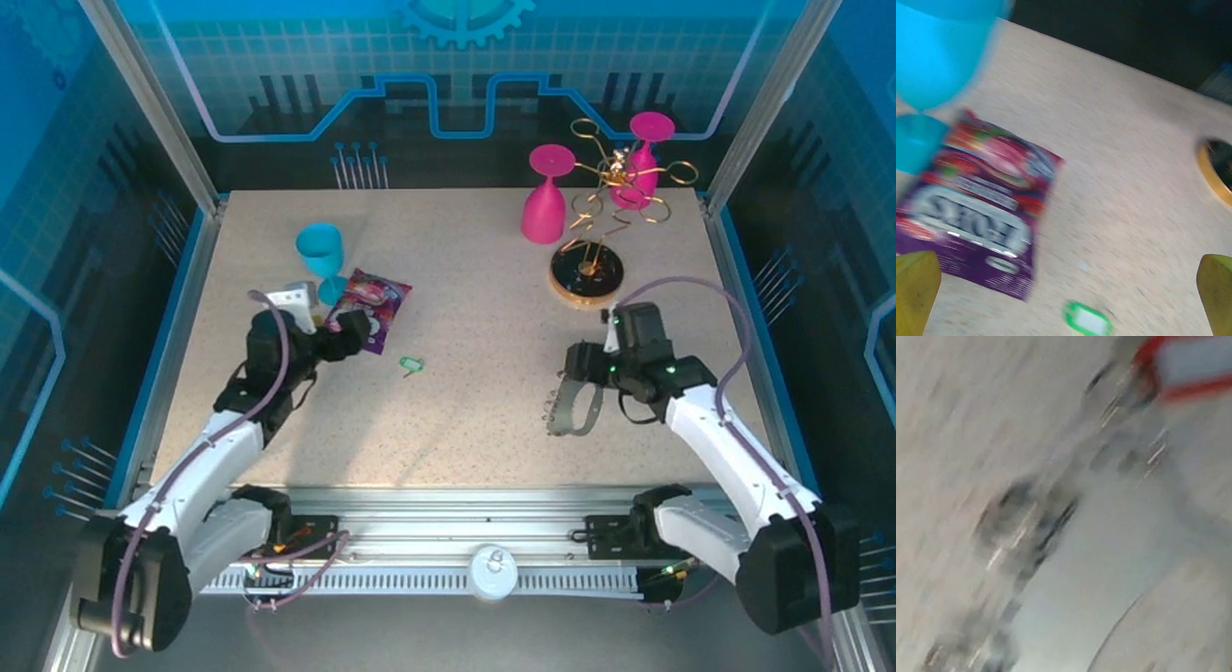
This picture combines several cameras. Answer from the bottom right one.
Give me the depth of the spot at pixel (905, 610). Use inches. About 8.7 in.
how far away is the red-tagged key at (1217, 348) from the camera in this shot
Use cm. About 20.2 cm from the camera.
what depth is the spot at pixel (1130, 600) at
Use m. Around 0.207 m.
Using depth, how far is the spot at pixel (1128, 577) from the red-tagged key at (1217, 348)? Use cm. ~7.5 cm
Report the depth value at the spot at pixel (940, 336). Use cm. The camera is 22.2 cm from the spot at pixel (940, 336).
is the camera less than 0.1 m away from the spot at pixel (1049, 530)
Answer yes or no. No.
